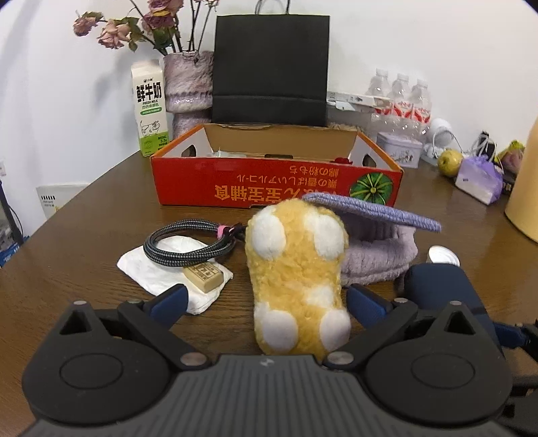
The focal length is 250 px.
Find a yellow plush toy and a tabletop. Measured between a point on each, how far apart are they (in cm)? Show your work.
Yellow plush toy: pixel (296, 279), depth ≈ 12.8 cm
Tabletop: pixel (84, 208), depth ≈ 33.4 cm
Offset across the image ≈ 32.3 cm
Depth offset = 33.4 - 12.8 = 20.6 cm
Straight-line distance = sqrt(offset across the image^2 + depth offset^2) = sqrt(32.3^2 + 20.6^2) = 38.3 cm
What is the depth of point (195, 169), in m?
0.302
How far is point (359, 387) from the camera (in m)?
0.047
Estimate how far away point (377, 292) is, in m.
0.211
